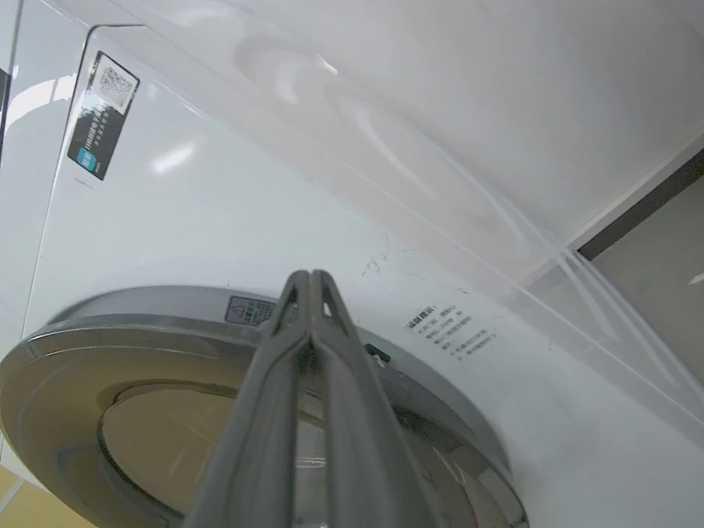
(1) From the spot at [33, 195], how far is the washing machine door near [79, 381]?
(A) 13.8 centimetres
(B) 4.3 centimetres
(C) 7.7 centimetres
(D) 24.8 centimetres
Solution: (A) 13.8 centimetres
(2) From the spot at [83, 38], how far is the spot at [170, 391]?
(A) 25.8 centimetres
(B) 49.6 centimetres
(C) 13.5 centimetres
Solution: (A) 25.8 centimetres
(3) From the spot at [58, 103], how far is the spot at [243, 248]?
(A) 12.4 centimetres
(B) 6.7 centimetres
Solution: (A) 12.4 centimetres
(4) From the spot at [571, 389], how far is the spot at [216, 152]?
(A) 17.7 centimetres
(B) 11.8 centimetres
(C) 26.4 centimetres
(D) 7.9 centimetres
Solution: (C) 26.4 centimetres
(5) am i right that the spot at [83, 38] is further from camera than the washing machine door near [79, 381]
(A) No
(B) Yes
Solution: (A) No
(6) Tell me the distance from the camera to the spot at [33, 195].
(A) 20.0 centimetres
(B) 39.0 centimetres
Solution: (A) 20.0 centimetres
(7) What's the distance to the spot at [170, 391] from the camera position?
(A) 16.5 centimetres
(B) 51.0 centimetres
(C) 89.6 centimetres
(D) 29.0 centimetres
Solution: (D) 29.0 centimetres
